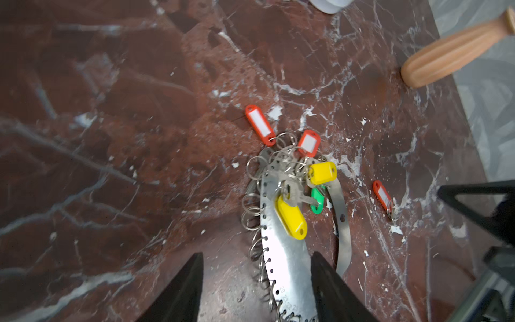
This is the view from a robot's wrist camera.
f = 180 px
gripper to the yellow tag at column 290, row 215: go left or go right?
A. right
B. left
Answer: A.
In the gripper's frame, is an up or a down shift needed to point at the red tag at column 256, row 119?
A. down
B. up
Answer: B.
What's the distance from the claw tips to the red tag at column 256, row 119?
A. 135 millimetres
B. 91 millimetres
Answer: A.
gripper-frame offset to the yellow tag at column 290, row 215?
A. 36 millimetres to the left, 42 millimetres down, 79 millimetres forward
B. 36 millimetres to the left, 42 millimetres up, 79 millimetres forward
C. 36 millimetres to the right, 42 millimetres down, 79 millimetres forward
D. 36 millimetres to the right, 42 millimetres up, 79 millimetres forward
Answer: C.
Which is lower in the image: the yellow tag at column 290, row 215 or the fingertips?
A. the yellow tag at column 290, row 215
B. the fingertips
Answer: B.
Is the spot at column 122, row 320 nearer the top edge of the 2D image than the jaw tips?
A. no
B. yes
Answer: A.
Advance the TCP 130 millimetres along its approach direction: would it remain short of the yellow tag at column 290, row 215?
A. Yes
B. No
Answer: B.
